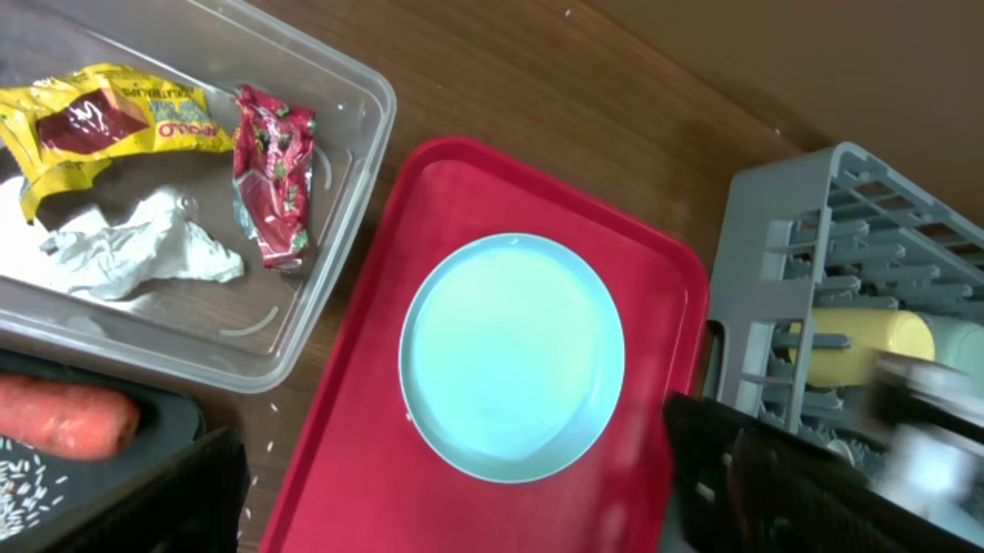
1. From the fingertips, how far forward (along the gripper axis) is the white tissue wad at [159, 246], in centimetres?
For the fingertips to be even with the white tissue wad at [159, 246], the arm must advance 21 centimetres.
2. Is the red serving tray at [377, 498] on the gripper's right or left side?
To reach the red serving tray at [377, 498], the hand has to go left.
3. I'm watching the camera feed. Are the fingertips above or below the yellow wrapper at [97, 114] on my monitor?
The fingertips appear below the yellow wrapper at [97, 114] in the 2D image.
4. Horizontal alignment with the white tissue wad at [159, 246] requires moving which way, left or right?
With respect to the fingers, the white tissue wad at [159, 246] is located on the left.
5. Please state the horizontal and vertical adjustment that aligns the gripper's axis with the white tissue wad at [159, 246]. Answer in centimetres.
To line the gripper up with the white tissue wad at [159, 246] in its own frame, it should move 20 centimetres left and 4 centimetres down.
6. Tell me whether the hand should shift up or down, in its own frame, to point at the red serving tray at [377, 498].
In gripper coordinates, the vertical direction toward the red serving tray at [377, 498] is down.
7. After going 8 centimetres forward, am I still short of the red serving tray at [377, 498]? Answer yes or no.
yes
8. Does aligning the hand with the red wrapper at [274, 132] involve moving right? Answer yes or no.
no
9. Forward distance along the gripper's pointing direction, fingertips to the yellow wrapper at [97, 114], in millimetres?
Counting only the direction the gripper points, the yellow wrapper at [97, 114] is ahead of the jaw tips by 207 millimetres.
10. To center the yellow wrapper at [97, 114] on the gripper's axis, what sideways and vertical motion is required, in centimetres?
To line the gripper up with the yellow wrapper at [97, 114] in its own frame, it should move 21 centimetres left and 3 centimetres up.
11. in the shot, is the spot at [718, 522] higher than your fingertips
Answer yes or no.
No.
